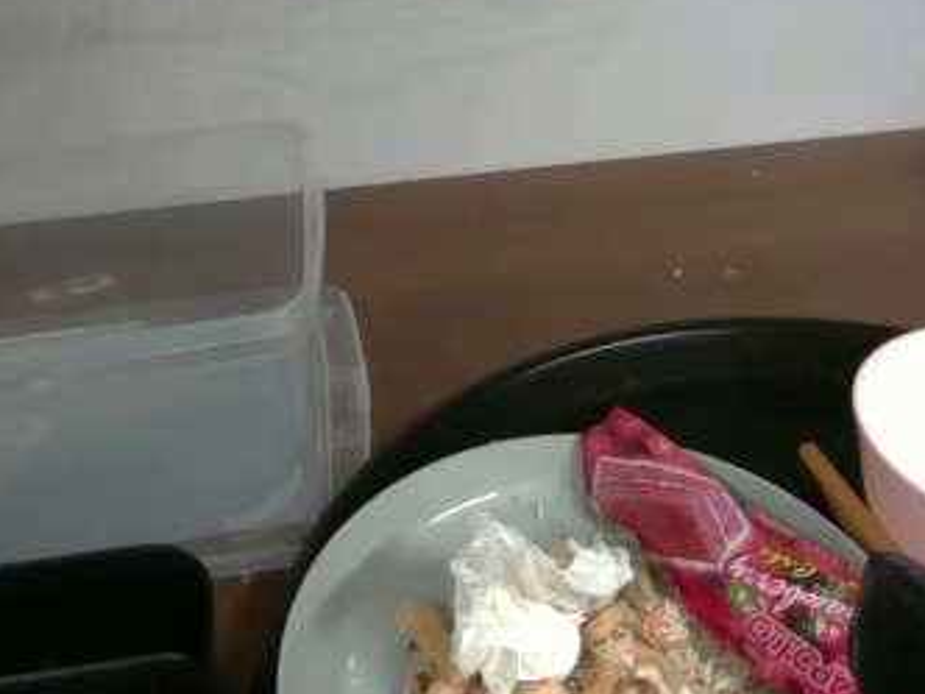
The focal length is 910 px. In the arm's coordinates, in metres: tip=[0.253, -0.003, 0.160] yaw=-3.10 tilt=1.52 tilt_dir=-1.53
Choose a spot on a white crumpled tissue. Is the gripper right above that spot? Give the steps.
White crumpled tissue: at (516, 595)
Where the gripper would land: below the image
Error right in the image ≈ 0.019 m
Error up in the image ≈ 0.122 m
Image right, in the arm's axes = (cos(yaw), sin(yaw)) = (cos(-3.10), sin(-3.10)) = (-0.999, -0.042)
Image up, in the arm's axes = (-sin(yaw), cos(yaw)) = (0.042, -0.999)
Move = error right × image right + error up × image up = 0.019 × (-0.999, -0.042) + 0.122 × (0.042, -0.999) = (-0.014, -0.123) m
New position = tip + move = (0.253, -0.003) + (-0.014, -0.123) = (0.239, -0.126) m
Length of the move = √((-0.014)² + (-0.123)²) = 0.124 m
Lined up (within 0.02 m)? 0.124 ≥ 0.02, so no
